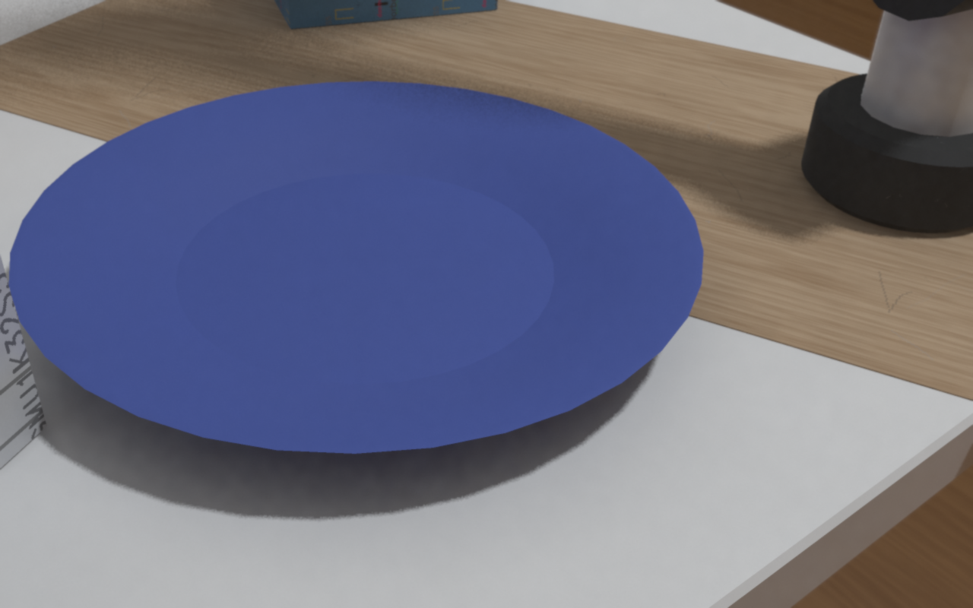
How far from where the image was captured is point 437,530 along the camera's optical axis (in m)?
0.279

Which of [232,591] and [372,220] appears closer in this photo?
[232,591]

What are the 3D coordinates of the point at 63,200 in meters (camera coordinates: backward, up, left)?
(-0.367, 0.036, 0.146)

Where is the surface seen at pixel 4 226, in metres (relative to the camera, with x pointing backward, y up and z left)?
(-0.390, 0.029, 0.177)

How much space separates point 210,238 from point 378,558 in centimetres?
15.8

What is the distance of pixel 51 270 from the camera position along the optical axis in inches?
13.21

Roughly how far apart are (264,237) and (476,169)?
91 mm

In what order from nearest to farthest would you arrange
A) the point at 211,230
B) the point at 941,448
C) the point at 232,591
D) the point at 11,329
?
the point at 232,591
the point at 11,329
the point at 941,448
the point at 211,230

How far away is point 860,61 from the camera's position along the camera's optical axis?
1.800ft

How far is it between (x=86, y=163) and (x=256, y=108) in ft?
0.249

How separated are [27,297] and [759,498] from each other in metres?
0.221

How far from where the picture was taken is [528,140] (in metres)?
0.427

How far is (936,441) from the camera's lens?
0.315 metres

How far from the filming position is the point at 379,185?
416 millimetres

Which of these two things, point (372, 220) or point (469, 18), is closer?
point (372, 220)

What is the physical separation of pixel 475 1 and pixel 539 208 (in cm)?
22.0

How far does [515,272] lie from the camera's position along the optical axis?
1.214ft

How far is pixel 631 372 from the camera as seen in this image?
0.983 ft

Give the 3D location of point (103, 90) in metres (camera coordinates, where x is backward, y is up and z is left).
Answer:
(-0.485, 0.098, 0.175)

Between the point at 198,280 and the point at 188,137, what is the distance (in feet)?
0.266

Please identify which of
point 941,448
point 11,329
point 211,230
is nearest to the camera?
point 11,329

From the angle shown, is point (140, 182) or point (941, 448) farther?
point (140, 182)

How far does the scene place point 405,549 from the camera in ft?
0.896
